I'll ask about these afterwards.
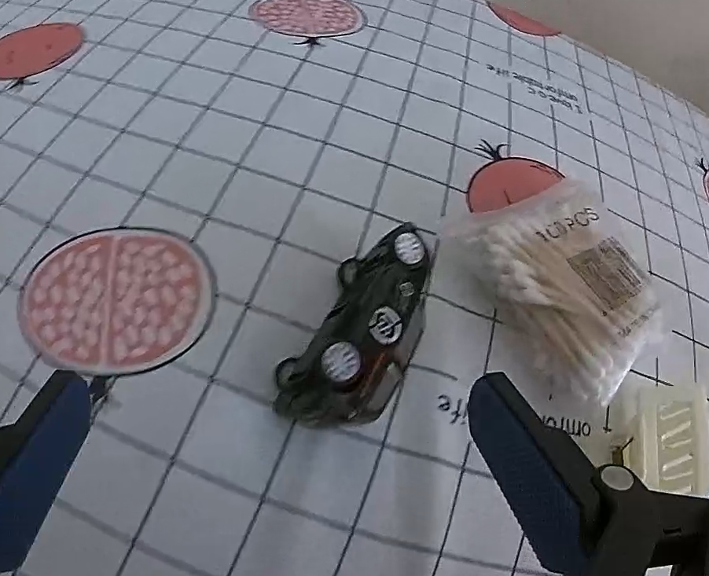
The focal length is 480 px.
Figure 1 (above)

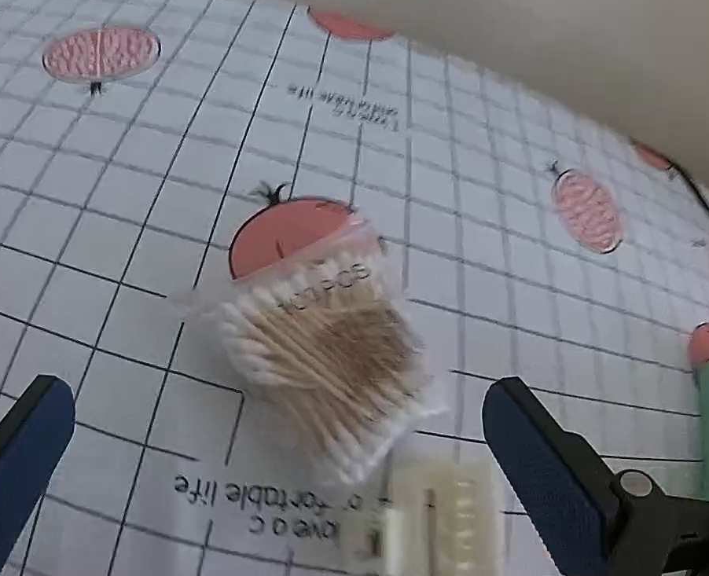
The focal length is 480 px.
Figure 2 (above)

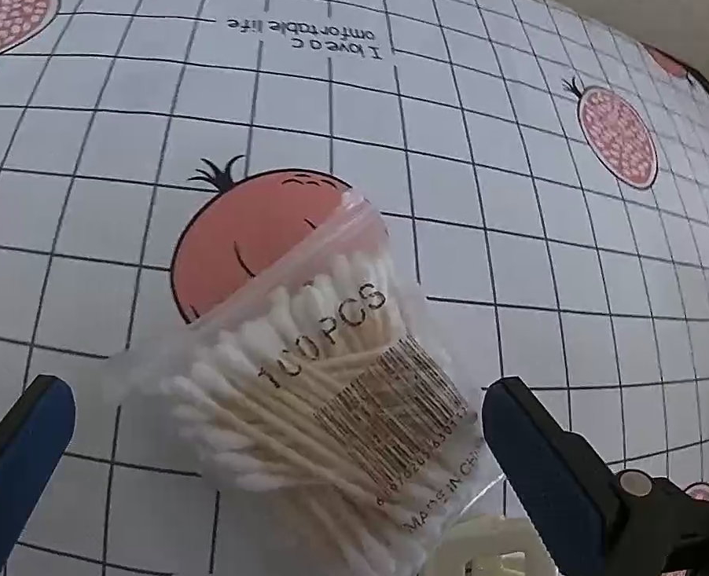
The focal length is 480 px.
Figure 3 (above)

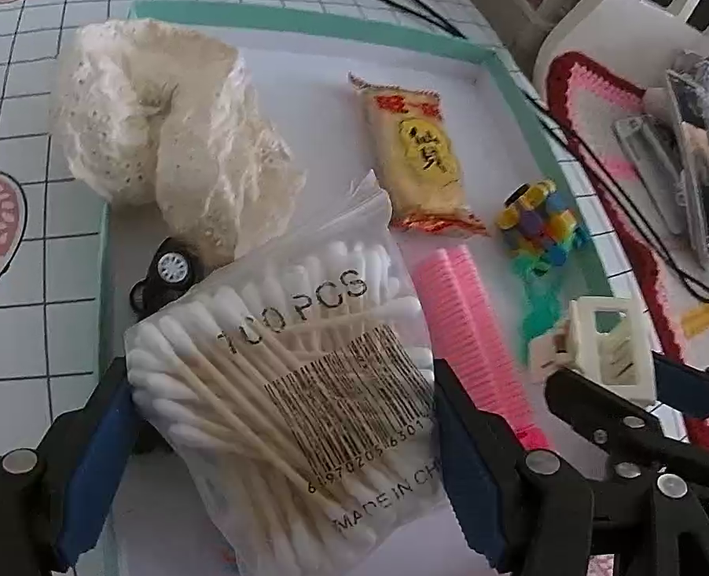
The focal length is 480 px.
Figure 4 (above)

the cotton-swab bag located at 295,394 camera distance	10 centimeters
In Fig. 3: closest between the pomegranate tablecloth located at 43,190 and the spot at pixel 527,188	the pomegranate tablecloth located at 43,190
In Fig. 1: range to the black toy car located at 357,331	13 centimeters
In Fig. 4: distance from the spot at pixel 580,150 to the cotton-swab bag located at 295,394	33 centimeters
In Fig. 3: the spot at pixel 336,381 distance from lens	11 centimeters
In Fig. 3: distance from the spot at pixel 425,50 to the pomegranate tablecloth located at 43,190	17 centimeters
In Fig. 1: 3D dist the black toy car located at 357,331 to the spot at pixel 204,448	6 centimeters
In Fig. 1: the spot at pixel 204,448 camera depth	14 centimeters
